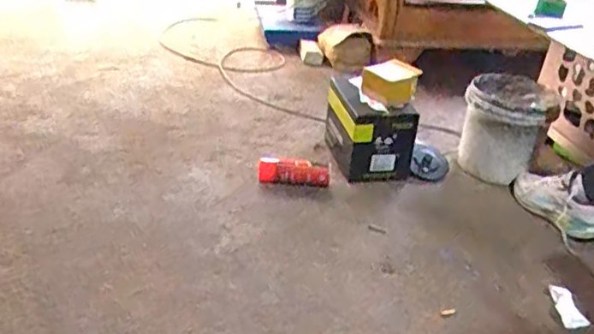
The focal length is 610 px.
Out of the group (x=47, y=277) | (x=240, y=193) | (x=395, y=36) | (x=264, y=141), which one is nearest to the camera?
(x=47, y=277)

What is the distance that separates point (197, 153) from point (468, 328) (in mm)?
920

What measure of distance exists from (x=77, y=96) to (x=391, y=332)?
1.390m

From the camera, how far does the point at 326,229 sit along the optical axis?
150.4cm

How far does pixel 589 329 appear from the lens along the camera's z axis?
4.082ft

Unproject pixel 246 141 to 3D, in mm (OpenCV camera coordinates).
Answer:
(-154, -78, 1875)

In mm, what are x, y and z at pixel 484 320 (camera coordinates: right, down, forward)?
(399, 327, 1293)

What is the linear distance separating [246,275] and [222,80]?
1195mm

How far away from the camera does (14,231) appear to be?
1335mm

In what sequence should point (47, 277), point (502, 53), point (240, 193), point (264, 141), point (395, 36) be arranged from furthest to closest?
point (502, 53) > point (395, 36) > point (264, 141) > point (240, 193) > point (47, 277)

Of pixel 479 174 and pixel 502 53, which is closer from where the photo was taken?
pixel 479 174

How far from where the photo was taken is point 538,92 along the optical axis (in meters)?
1.867

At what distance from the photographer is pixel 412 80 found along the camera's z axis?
1.732 metres

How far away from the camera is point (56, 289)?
1234 mm

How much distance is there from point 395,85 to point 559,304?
0.724m

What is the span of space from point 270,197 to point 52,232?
1.777 ft

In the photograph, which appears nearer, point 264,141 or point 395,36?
point 264,141

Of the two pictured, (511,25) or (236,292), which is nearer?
(236,292)

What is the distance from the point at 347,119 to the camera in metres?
1.767

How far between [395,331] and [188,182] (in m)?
0.731

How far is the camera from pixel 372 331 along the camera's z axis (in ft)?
4.050

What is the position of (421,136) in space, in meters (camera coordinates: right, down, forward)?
(0.396, -0.097, 1.932)

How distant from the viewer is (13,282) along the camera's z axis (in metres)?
1.213
